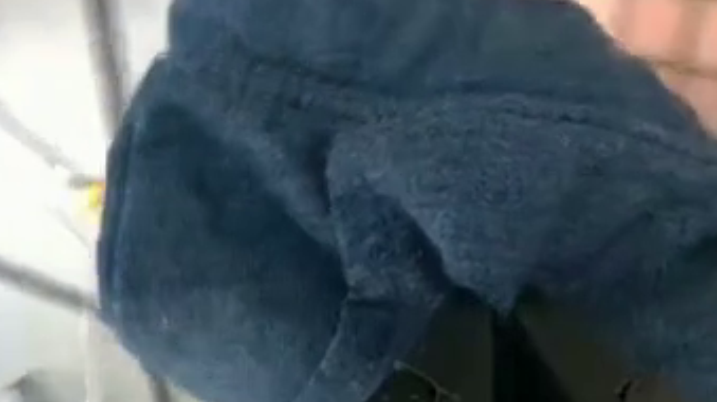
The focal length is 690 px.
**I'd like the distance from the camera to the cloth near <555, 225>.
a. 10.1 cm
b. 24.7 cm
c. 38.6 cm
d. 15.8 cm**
a. 10.1 cm

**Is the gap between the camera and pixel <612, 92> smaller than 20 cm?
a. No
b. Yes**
b. Yes

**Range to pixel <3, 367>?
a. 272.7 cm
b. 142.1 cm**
a. 272.7 cm

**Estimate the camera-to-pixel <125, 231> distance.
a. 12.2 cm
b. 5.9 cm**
a. 12.2 cm

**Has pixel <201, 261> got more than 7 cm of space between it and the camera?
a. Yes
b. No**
a. Yes

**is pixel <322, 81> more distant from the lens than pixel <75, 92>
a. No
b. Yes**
a. No

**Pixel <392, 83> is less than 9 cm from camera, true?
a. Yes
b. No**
b. No

